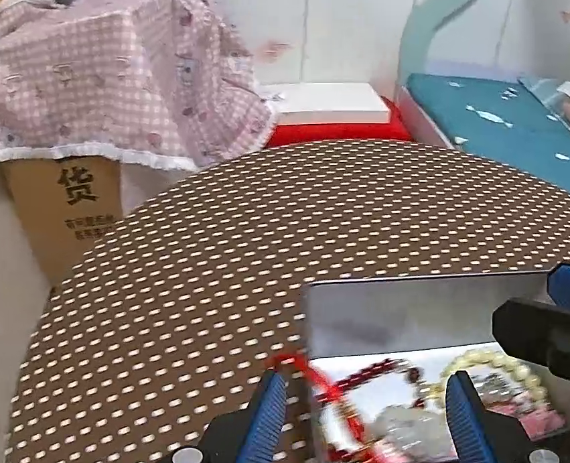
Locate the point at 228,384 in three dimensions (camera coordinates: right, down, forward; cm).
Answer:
(-3.5, 8.7, 22.5)

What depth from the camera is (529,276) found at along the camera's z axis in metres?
0.192

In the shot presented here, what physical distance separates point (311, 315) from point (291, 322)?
0.191ft

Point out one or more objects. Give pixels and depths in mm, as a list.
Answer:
- pink checked cloth (110, 86): 768 mm
- tin (418, 307): 205 mm
- table (298, 220): 341 mm
- teal sheet (532, 140): 1100 mm

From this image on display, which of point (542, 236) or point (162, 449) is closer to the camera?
point (162, 449)

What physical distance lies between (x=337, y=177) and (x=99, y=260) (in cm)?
22.9

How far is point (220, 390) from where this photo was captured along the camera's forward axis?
22.2 centimetres

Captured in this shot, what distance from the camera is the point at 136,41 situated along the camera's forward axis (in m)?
0.723

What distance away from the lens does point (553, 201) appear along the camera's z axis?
0.361m

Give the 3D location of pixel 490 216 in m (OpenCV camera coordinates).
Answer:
(0.185, -0.017, 0.341)

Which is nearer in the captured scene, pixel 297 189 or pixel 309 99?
pixel 297 189

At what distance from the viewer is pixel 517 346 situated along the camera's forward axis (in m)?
0.101

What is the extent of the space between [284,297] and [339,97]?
125.5 centimetres

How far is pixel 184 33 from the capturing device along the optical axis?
1.026m

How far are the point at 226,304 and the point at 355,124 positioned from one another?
3.747 feet

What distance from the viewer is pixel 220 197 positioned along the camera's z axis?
371mm

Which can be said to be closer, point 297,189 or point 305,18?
point 297,189

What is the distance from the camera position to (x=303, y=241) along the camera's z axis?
0.321m
